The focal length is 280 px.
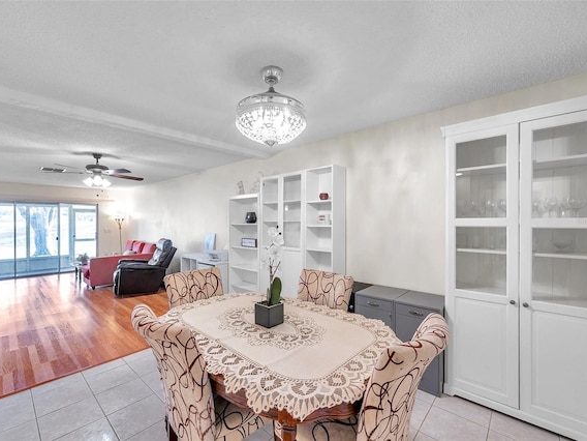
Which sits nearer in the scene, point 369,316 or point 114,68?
point 114,68

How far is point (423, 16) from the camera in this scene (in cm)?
148

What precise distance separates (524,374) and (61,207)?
978 cm

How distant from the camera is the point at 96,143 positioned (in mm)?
3606

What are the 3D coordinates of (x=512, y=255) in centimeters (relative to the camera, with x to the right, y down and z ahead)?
(159, 25, 213)

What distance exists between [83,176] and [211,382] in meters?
6.30

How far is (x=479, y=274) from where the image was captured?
2403 mm

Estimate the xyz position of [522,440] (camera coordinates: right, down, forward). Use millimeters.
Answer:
(1498, 1443, 1918)

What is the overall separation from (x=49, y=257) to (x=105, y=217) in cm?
169

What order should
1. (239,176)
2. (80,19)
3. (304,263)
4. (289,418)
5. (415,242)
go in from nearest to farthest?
(289,418)
(80,19)
(415,242)
(304,263)
(239,176)

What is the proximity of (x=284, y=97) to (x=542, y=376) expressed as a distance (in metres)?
2.56

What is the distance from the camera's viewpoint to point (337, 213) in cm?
329

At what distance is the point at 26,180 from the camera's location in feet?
20.5

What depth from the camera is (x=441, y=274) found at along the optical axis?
2.73 meters

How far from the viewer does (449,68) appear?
202cm

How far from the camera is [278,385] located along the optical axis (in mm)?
1152

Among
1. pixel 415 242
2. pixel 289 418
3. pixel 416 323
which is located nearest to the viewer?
pixel 289 418

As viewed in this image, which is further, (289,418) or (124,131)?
(124,131)

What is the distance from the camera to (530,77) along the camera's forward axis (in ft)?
7.16

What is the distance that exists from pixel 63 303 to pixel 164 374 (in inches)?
189

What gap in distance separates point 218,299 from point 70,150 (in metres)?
3.40

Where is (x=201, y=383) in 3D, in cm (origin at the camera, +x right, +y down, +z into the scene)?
(-41, 72, 124)
